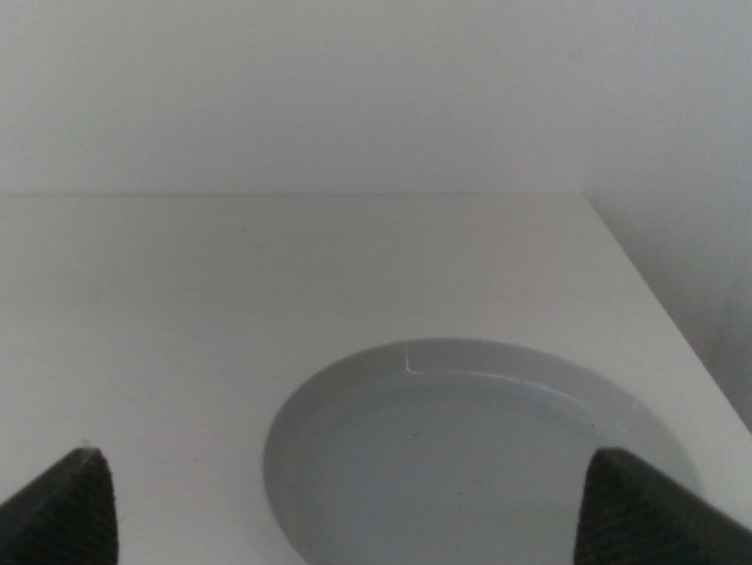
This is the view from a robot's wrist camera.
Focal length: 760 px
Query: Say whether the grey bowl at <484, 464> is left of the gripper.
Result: Nope
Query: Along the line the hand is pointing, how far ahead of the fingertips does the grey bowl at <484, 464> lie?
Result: Approx. 20.7 centimeters
